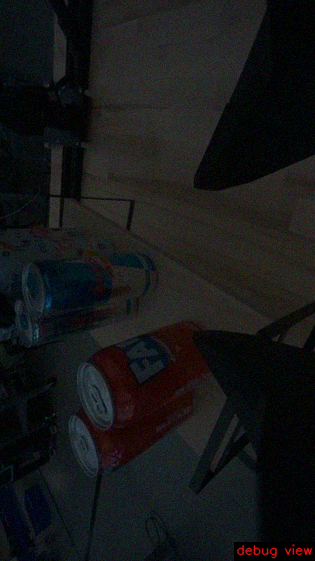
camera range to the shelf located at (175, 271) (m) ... 0.308
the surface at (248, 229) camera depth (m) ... 0.396
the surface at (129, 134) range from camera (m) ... 0.554
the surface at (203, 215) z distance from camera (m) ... 0.451
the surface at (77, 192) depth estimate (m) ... 0.726
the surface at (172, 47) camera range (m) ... 0.448
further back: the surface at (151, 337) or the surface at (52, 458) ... surface at (52, 458)
